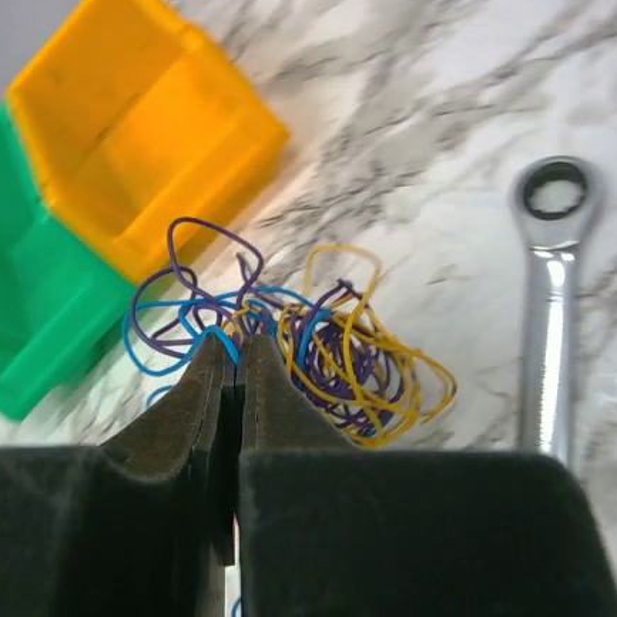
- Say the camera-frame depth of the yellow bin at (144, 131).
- 408 millimetres
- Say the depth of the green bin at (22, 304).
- 422 millimetres
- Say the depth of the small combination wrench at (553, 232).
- 218 millimetres
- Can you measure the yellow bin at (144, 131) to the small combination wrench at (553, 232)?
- 290 millimetres
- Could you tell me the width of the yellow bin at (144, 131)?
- 121 millimetres
